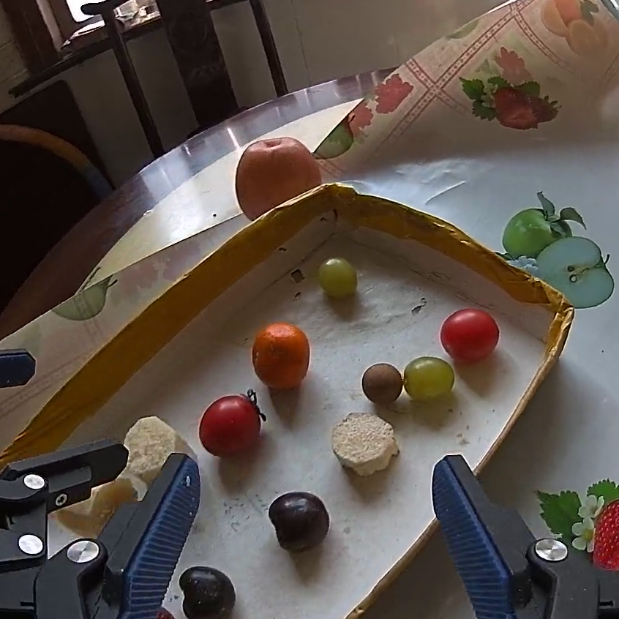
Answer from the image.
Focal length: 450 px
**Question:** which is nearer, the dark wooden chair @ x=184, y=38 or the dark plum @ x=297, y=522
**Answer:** the dark plum

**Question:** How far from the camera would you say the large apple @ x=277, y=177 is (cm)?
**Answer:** about 32.2 centimetres

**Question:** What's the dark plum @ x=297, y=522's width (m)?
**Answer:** about 0.025 metres

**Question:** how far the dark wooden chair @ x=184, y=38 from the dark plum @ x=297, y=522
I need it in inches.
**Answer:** about 44.4 inches

